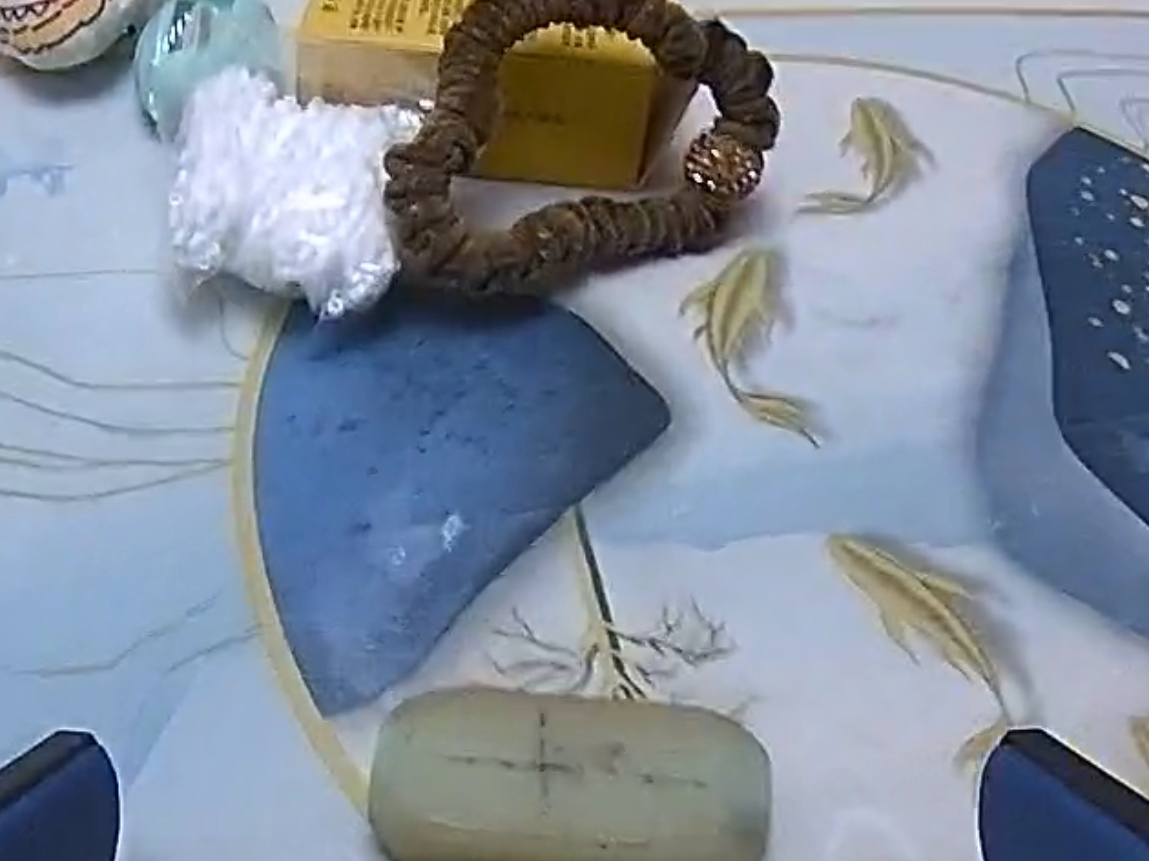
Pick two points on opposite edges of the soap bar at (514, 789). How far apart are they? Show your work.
Actual span ≈ 5.3 cm
Endpoints: (366, 778), (772, 809)
Span in pixels = sqrt((772 - 366)^2 + (809 - 778)^2) = 407 px
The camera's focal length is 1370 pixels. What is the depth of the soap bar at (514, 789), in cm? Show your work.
Depth = focal length * actual span / span in pixels = 1370 * 5.3 / 407 = 17.8 cm
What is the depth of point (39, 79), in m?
0.291
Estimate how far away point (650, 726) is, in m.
0.178
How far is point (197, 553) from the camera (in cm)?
20.8
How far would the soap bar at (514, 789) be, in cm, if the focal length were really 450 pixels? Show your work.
Depth = focal length * actual span / span in pixels = 450 * 5.3 / 407 = 5.9 cm
